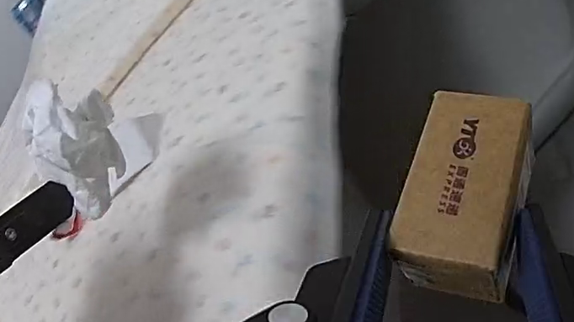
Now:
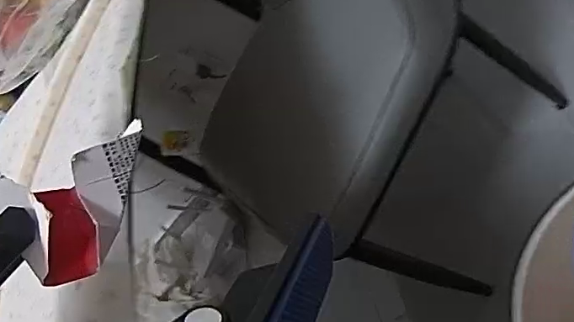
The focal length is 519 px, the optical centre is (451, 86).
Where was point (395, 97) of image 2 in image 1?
[544, 103]
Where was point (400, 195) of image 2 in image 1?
hidden
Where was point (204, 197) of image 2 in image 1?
hidden
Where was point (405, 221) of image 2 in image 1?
hidden
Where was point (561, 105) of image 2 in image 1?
out of view
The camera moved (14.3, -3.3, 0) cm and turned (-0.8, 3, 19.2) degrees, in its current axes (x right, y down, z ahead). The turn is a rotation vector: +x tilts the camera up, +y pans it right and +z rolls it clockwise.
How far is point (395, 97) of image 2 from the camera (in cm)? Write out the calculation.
Same point in image 1: (544, 103)
Lens distortion: small
Corrected for the turn = (544, 103) rotated by (0.8, -3, -19.2) degrees = (516, 69)
Shift in x = 516 - 395 = 121 px
Pixels from centre = 516 - 451 = 65 px
Depth = (focal length · move right - pixels from centre · move ahead) / shift = (519 · 14.3 - 65 · 0) / 121 = (7421.7 - 0) / 121 = 7421.7 / 121 = 61.3 cm
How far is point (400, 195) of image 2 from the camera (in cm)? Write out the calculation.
Same point in image 1: hidden, so can't triangulate
Depth by eye ≈ 110.4 cm
